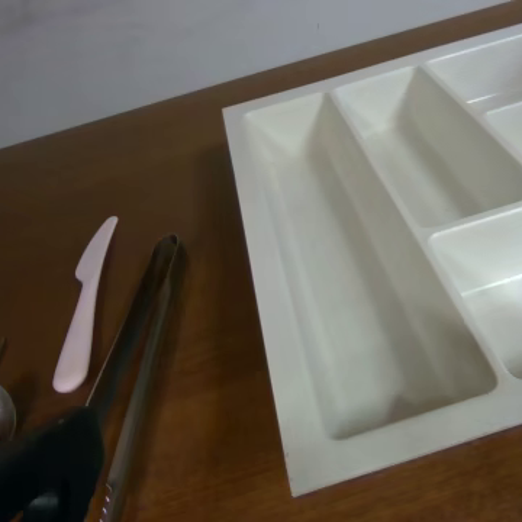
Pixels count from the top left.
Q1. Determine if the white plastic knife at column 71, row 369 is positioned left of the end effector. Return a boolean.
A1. True

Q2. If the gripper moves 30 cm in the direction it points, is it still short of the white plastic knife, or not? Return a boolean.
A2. False

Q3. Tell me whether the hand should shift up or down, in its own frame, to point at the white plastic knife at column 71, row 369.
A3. Down

